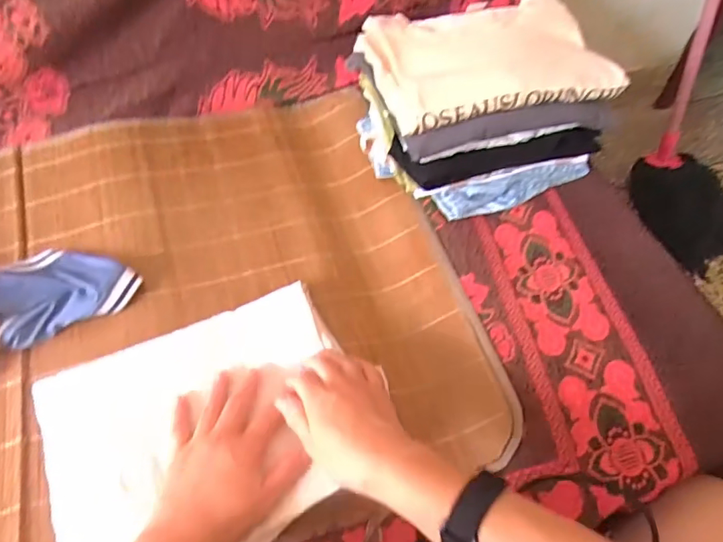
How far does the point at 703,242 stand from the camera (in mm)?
1216

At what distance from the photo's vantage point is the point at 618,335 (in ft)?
1.770

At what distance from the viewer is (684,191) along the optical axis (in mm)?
1220

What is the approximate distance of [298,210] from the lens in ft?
2.240

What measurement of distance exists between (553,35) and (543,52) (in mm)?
50

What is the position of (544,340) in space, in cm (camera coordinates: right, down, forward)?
(19.8, 7.5, 55.4)

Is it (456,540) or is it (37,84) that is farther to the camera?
(37,84)

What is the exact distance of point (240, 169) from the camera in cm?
72.2

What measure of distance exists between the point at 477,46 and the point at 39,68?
0.544 metres

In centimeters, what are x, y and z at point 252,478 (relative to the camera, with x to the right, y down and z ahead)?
(-8.8, 17.0, 42.9)

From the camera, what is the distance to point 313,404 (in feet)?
1.476

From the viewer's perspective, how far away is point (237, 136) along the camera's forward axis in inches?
29.88

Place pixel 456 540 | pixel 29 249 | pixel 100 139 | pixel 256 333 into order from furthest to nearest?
pixel 100 139
pixel 29 249
pixel 256 333
pixel 456 540

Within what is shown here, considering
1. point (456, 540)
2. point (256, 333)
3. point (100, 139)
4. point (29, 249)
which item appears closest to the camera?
point (456, 540)

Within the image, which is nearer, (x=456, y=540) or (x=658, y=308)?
(x=456, y=540)

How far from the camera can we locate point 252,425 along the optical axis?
468 mm

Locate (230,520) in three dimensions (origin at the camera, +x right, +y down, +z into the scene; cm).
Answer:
(-10.1, 19.3, 40.4)

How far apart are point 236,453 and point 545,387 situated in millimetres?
305

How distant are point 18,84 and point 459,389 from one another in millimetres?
662

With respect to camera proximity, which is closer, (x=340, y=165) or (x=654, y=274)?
(x=654, y=274)

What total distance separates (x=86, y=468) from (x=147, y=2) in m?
0.545

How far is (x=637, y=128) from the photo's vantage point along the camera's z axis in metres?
1.404

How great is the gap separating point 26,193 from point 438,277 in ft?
1.748
